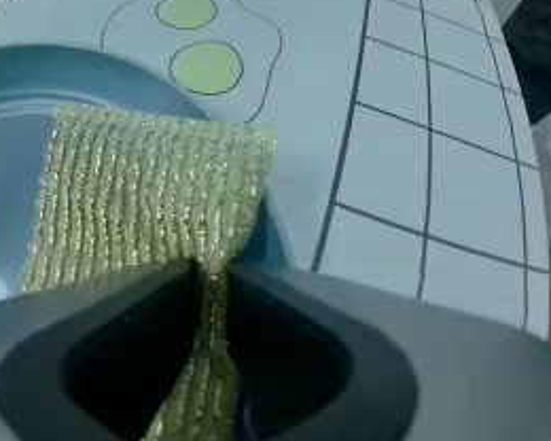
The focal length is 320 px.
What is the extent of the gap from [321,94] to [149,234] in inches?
5.06

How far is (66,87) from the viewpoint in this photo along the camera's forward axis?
132 mm

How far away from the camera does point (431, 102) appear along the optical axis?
0.196 meters

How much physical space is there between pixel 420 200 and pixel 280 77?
0.106 metres

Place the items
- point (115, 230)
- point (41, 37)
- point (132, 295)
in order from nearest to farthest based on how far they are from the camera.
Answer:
point (132, 295), point (115, 230), point (41, 37)

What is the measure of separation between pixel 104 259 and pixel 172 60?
0.128m

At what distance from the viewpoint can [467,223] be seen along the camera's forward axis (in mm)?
171

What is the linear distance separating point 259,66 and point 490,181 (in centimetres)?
15.8

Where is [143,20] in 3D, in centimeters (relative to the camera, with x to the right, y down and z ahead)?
(-9.1, -13.6, 17.7)

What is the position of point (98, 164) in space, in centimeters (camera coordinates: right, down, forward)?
(-6.6, -1.8, 10.7)

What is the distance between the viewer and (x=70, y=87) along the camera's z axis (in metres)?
0.132

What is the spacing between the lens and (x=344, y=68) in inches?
7.60

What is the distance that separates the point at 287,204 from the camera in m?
0.156

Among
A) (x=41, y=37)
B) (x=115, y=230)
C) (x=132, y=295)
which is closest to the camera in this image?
(x=132, y=295)

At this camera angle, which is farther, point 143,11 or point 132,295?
point 143,11

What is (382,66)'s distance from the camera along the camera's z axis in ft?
0.655

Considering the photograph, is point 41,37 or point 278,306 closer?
point 278,306

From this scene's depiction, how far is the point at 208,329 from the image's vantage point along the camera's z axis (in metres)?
0.122

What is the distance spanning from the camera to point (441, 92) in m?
0.202

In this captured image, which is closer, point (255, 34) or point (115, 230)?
point (115, 230)

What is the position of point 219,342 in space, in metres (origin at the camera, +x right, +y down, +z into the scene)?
(-0.020, 0.046, 0.123)

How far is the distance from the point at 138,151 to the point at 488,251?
7.07 inches

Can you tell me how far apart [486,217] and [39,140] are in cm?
24.2
